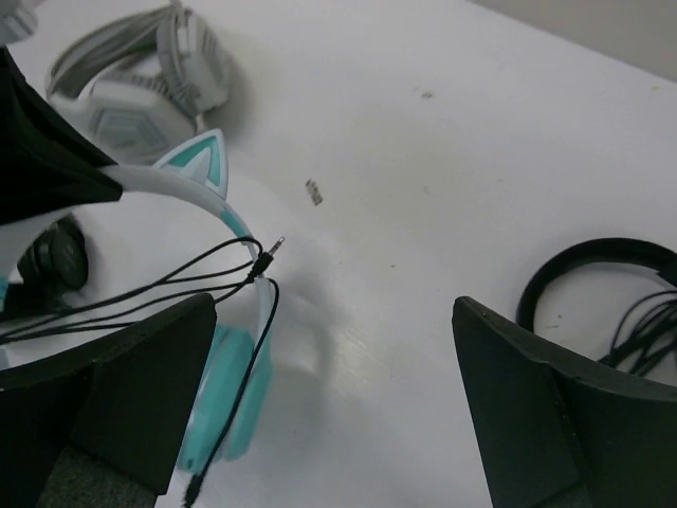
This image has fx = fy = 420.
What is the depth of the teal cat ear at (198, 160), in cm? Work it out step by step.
True size ≈ 3.7 cm
Edges: (190, 178), (212, 130)
Size in pixels = sqrt((212 - 190)^2 + (178 - 130)^2) = 53 px
Distance = focal length * true size / size in pixels = 420 * 3.7 / 53 = 29.3 cm
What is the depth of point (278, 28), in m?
0.521
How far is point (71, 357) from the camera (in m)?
0.087
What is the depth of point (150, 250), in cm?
43.2
